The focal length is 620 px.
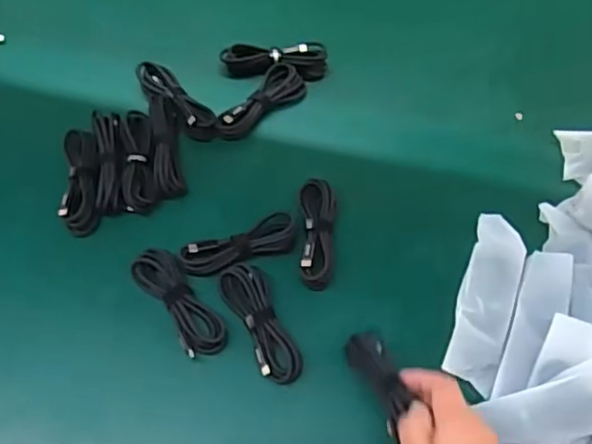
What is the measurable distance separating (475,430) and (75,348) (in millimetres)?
342

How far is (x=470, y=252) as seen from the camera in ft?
1.857

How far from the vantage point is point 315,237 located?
569mm

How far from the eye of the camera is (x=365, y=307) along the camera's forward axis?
54.7 cm

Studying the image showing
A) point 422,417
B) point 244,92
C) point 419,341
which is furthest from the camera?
point 244,92

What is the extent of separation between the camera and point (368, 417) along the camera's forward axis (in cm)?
50.8

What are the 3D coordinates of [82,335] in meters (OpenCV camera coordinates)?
(-0.191, 0.101, 0.552)

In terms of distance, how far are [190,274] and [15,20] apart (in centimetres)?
41.3

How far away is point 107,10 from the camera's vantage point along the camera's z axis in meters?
0.760

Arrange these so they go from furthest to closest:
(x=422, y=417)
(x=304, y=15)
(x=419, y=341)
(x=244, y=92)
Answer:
(x=304, y=15)
(x=244, y=92)
(x=419, y=341)
(x=422, y=417)

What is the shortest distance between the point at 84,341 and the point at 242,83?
12.65 inches

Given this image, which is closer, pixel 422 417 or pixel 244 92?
pixel 422 417

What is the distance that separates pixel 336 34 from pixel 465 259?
315 mm

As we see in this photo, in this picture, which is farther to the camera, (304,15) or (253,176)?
(304,15)

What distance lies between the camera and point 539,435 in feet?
1.571

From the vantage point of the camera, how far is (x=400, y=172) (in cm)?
59.6

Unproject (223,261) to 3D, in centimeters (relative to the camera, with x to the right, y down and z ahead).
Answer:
(-6.5, 3.6, 55.9)

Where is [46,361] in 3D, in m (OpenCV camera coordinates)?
(-0.218, 0.122, 0.541)

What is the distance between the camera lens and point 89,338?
55.1 cm

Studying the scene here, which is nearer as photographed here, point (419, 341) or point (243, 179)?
point (419, 341)

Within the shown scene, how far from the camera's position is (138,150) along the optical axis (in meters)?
0.617

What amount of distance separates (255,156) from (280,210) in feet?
0.238

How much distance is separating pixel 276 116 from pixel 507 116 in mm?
246
